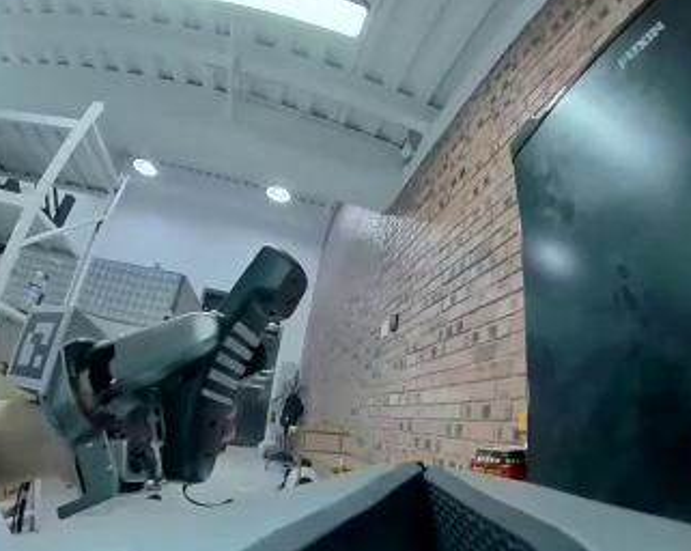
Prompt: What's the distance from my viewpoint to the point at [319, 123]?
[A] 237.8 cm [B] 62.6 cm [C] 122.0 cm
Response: A

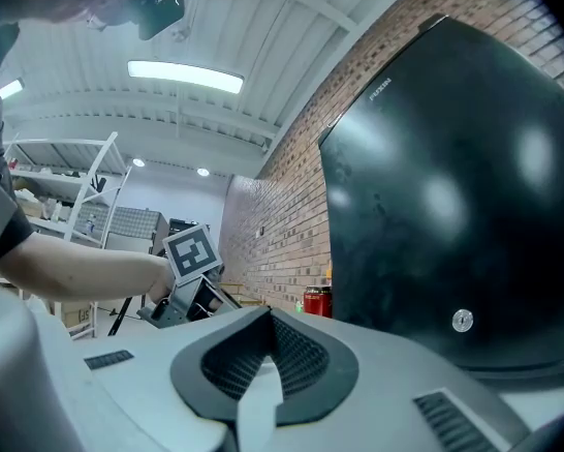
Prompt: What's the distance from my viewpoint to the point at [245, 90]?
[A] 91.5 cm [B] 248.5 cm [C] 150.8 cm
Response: C

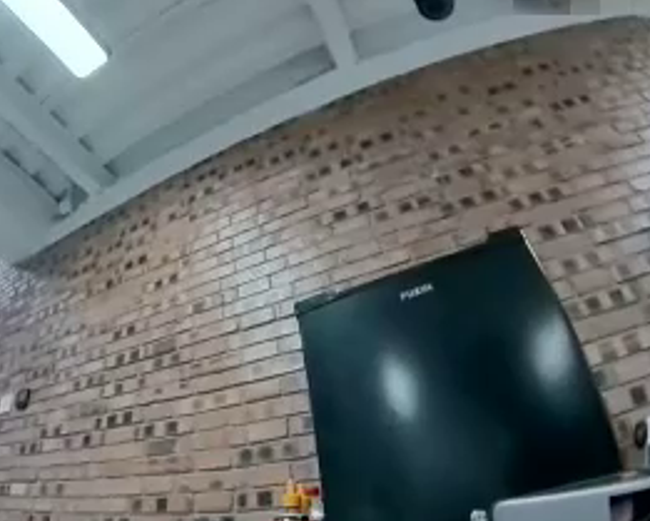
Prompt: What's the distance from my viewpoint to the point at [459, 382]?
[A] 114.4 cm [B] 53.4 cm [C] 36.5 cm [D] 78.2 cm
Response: B

